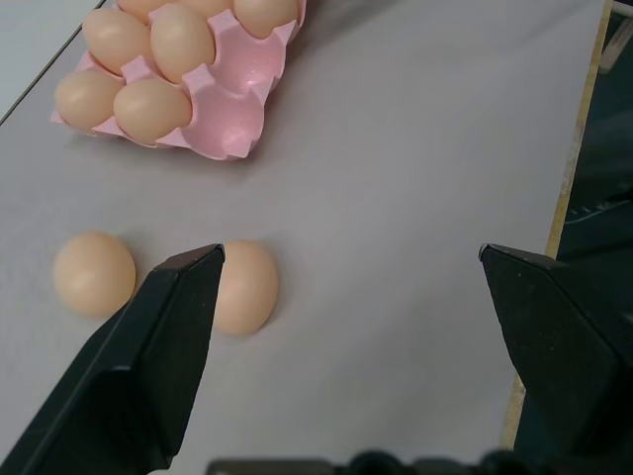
Tell me how much more distant pixel x=180, y=67 is than pixel x=156, y=435. Measure in centimetres. Just the number.
17.8
Measure the straight-line distance from pixel x=262, y=116 to pixel x=588, y=454. Measure in centimetres. Just the number.
21.9
Depth-wise, pixel x=248, y=217 or pixel x=300, y=327: which comes first?
pixel x=300, y=327
Pixel x=262, y=116 closer than pixel x=188, y=325? Return a boolean.
False
Give the depth of pixel x=588, y=454 relative to the camera. Measure in centimetres. Just the number.
6.5
